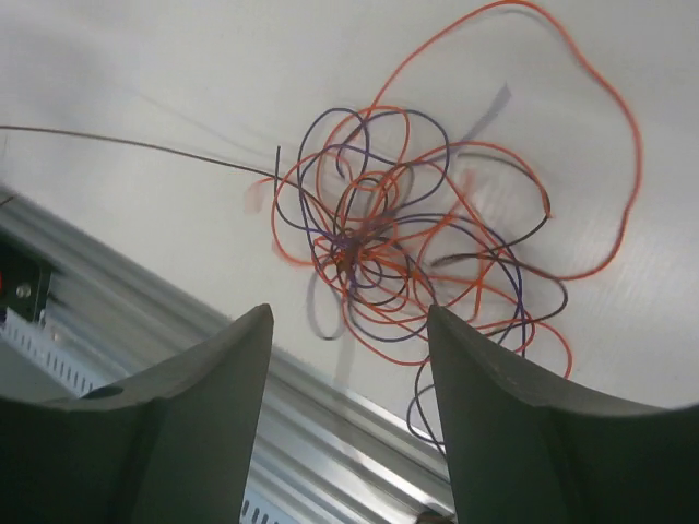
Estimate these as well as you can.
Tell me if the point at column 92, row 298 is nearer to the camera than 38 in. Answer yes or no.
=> yes
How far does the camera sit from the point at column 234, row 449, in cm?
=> approx. 10.6 cm
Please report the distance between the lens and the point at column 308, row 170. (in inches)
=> approx. 12.1 in
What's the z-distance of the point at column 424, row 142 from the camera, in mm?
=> approx. 275 mm
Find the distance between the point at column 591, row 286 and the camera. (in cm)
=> approx. 24.8 cm
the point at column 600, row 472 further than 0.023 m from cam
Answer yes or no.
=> yes
